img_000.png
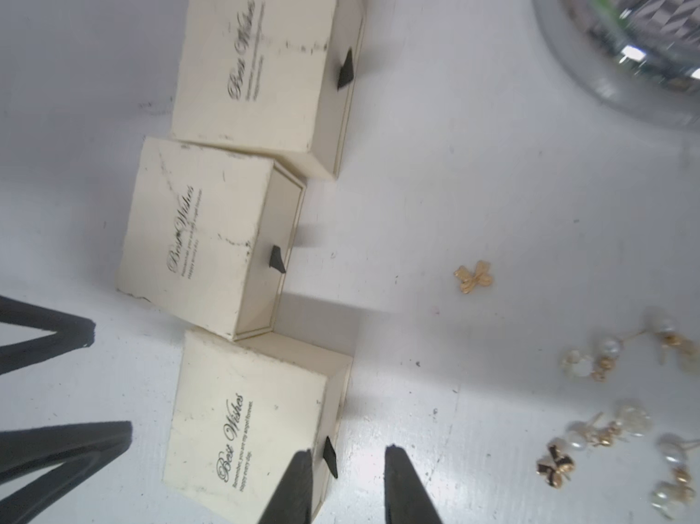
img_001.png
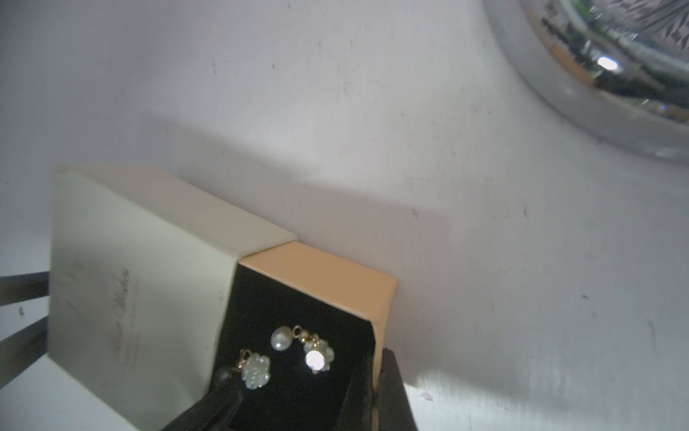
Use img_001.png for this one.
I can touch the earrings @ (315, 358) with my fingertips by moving 0.019 m left, 0.002 m up and 0.001 m back.
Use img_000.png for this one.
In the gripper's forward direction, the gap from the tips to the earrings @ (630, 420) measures 0.029 m.
